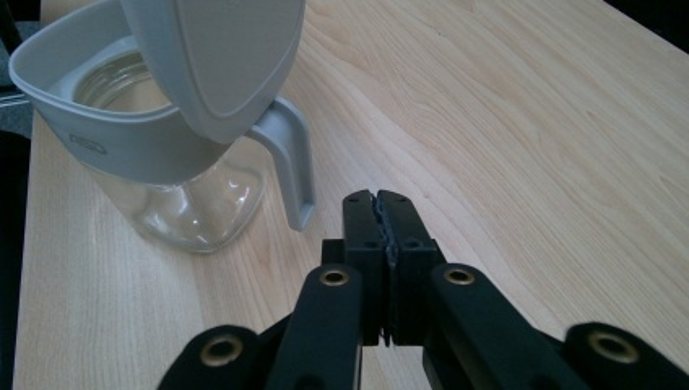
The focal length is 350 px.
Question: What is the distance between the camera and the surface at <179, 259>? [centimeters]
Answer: ~20.1 cm.

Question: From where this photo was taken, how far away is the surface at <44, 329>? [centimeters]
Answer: ~17.4 cm.

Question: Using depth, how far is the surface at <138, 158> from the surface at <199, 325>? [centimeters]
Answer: ~9.4 cm.

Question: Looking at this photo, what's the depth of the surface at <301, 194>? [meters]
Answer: ~0.196 m.

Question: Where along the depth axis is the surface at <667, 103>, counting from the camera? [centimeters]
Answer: ~32.8 cm.

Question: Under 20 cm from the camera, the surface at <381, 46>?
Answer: No.

